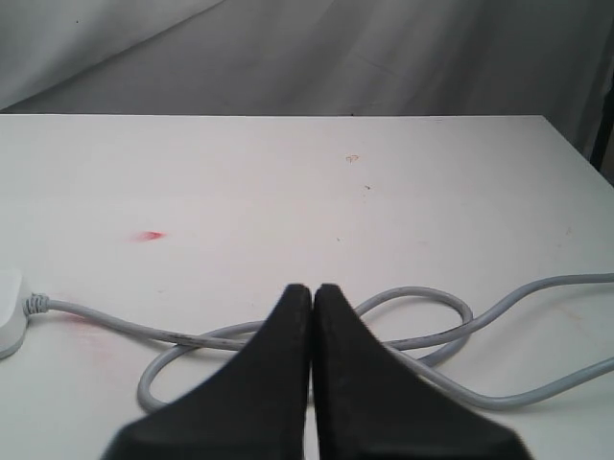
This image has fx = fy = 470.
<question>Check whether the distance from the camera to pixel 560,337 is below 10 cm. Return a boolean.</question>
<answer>false</answer>
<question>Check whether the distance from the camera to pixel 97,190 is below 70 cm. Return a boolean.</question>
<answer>true</answer>
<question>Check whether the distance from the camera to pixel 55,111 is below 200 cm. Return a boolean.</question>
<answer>true</answer>
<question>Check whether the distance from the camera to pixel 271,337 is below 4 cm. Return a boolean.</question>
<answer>false</answer>
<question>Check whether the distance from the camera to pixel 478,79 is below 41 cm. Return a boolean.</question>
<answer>false</answer>
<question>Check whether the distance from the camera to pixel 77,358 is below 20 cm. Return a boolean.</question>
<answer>false</answer>
